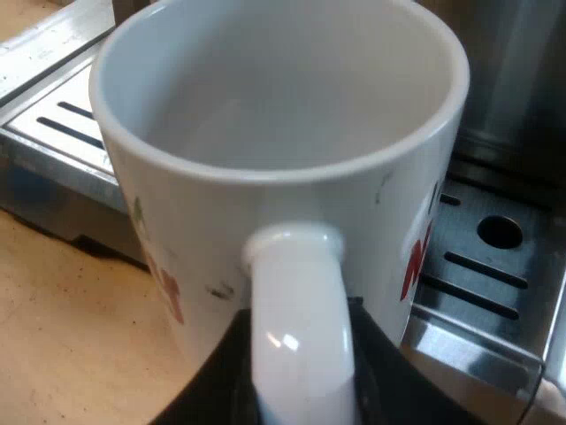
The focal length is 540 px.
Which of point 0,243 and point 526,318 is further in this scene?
point 0,243

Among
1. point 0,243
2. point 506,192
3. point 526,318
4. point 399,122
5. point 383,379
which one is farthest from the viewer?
point 0,243

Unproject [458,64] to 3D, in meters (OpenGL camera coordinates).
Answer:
(0.040, 0.037, -0.129)

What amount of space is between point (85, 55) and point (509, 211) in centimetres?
26.8

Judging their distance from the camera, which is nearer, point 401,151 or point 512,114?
point 401,151

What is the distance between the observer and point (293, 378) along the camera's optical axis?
0.08 metres

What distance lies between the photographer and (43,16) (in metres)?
0.49

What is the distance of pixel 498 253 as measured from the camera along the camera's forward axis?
23.6 cm

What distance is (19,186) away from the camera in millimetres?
289

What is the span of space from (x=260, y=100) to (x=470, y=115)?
13.8 centimetres

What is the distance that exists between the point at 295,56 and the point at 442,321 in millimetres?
116

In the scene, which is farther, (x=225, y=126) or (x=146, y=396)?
(x=146, y=396)

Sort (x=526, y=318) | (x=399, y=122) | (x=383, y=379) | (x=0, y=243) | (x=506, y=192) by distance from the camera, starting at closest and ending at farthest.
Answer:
(x=383, y=379), (x=399, y=122), (x=526, y=318), (x=506, y=192), (x=0, y=243)

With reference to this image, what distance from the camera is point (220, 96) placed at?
17.0cm

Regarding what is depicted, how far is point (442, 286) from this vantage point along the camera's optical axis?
22.5 centimetres

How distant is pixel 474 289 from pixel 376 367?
0.15m

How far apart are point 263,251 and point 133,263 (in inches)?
8.56

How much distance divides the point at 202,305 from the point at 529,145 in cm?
20.0

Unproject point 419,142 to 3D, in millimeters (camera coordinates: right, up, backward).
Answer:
(26, 16, -108)

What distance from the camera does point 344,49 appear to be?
161 mm

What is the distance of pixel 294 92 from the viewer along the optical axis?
0.17 meters

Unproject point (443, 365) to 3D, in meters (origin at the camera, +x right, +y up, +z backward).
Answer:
(0.057, -0.053, -0.203)

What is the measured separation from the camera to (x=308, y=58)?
166 mm
